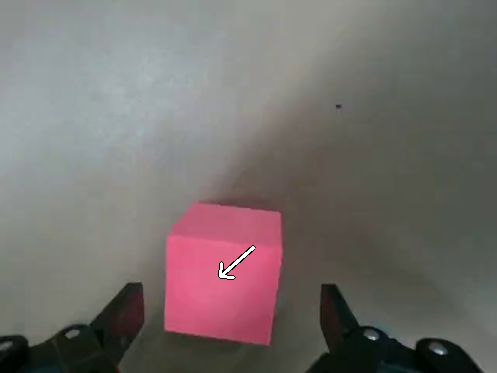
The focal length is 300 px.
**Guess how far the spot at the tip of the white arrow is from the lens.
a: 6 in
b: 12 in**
a

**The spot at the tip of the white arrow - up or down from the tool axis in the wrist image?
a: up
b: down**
a

